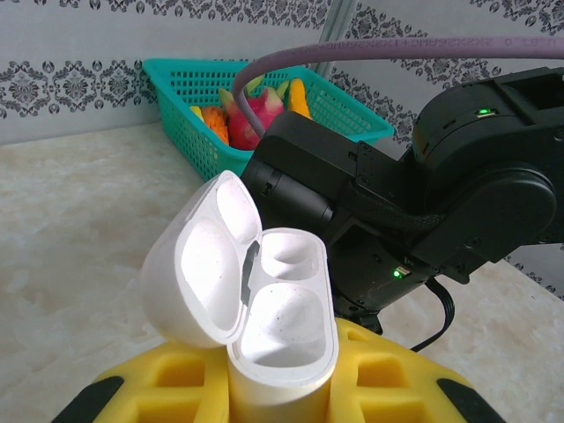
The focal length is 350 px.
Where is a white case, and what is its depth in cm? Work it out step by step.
Location: (235, 285)
Opposite edges: (177, 215), (327, 385)
Size in the image = √((327 − 177)² + (385 − 215)²) = 227 px
Real size ≈ 4.3 cm
Depth = focal length × real size ÷ size in the image = 350 × 4.3 ÷ 227 = 6.6 cm
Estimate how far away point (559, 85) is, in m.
0.15
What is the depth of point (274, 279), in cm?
8.1
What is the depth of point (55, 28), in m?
0.41
